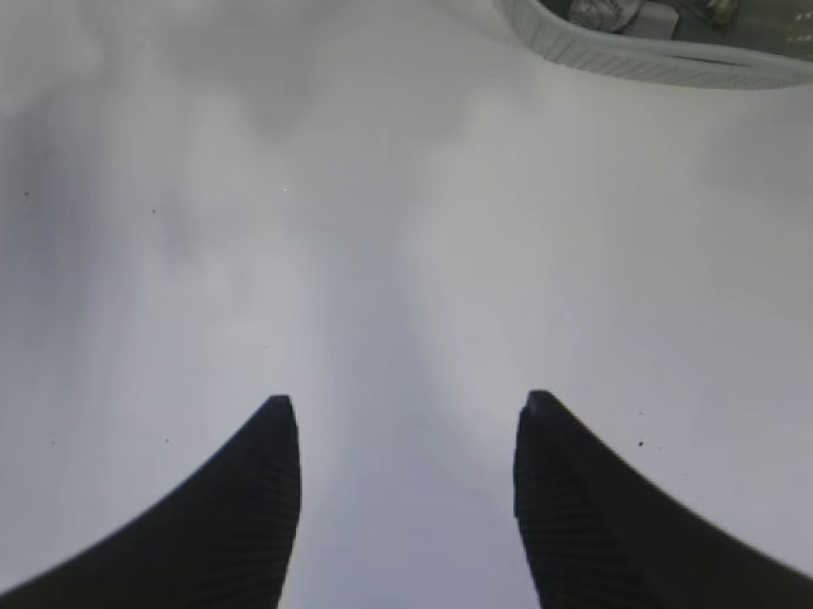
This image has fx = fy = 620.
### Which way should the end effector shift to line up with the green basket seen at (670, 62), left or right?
The answer is right.

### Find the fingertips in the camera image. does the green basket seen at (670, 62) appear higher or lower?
In the camera image, the green basket seen at (670, 62) appears higher than the fingertips.

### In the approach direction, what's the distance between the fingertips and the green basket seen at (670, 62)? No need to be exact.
It's 5 inches.

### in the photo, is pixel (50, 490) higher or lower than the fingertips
Pixel (50, 490) is lower in the photo.

